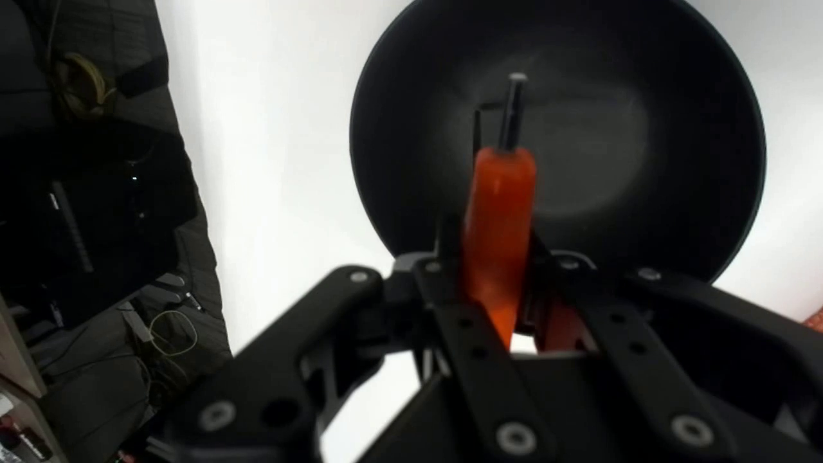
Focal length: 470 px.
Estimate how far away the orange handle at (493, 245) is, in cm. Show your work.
Physical size ≈ 1.9 cm
Opposite edges: (462, 242), (527, 249)
Size in the image = √((527 − 462)² + (249 − 242)²) = 65 px
Distance = focal length × physical size ÷ size in the image = 470 × 1.9 ÷ 65 = 13.7 cm
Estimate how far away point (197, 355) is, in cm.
221.3
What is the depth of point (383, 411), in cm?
41.9
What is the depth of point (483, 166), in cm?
13.5
